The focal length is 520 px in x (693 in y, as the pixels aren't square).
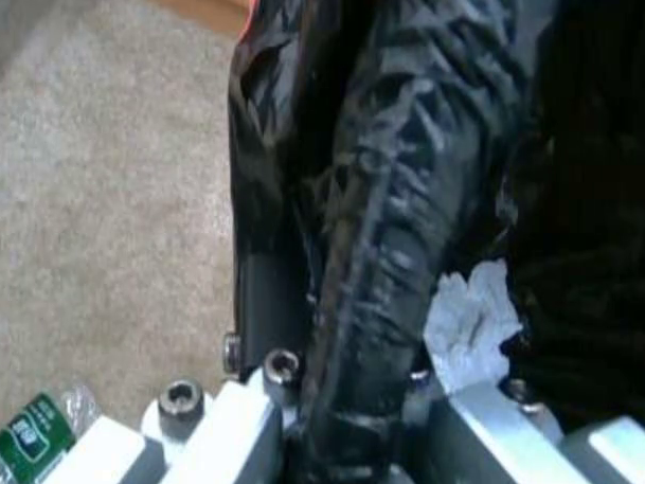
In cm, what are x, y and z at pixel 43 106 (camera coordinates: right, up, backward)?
(-37.4, 13.7, -65.5)

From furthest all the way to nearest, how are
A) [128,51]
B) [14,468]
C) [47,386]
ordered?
[128,51] → [47,386] → [14,468]

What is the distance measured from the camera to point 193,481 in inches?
3.49

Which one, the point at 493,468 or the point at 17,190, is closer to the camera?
the point at 493,468

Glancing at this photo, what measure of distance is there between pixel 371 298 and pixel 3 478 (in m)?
0.42

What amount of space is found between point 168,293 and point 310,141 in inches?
19.71

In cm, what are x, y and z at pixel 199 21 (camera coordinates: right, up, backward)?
(-21.3, 28.5, -87.2)

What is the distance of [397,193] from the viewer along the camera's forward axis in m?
0.10

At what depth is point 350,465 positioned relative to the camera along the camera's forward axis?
0.10 m

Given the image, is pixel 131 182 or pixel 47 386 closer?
pixel 47 386

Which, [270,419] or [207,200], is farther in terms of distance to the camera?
[207,200]

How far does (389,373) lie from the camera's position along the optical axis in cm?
9.7

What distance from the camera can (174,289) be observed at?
1.969ft

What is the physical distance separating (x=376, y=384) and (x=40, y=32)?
792 millimetres

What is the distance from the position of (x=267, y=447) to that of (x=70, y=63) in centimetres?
74.0

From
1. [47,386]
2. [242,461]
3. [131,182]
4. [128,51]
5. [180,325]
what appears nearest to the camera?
[242,461]

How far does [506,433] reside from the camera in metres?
0.10

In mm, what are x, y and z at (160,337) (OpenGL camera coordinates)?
(-182, -80, -564)

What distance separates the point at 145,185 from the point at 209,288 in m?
0.14

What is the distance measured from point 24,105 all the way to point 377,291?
0.70m

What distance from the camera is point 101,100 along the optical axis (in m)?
0.70

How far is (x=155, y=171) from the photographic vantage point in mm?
677

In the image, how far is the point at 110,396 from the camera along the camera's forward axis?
0.51m
